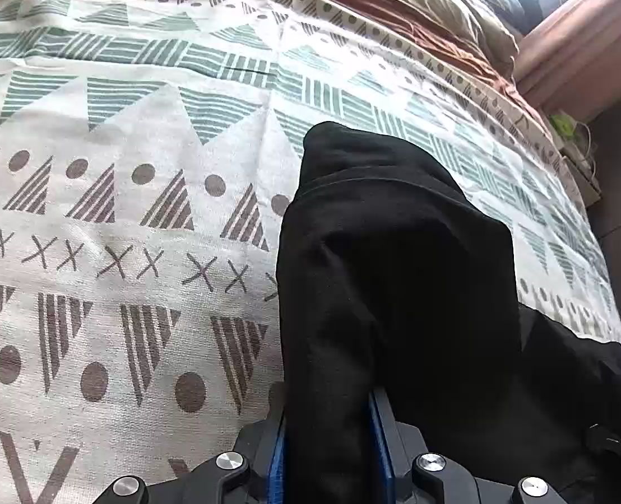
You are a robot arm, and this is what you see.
Give me the depth of the point at (560, 212).
Options: 151.5 cm | 87.8 cm | 50.8 cm
Answer: 50.8 cm
What's the z-distance of the point at (171, 89) from the camera?
Options: 44.3 cm | 23.4 cm
Answer: 23.4 cm
The point at (171, 89) from the point at (181, 448), distance?
Options: 88.6 cm | 46.7 cm | 168.0 cm | 24.6 cm
Answer: 24.6 cm
Which is closer: the point at (192, 404), the point at (297, 465)?
Options: the point at (297, 465) | the point at (192, 404)
Answer: the point at (297, 465)
Estimate depth: the point at (181, 448).
Options: 26.5 cm | 5.5 cm | 12.0 cm | 2.5 cm
Answer: 12.0 cm
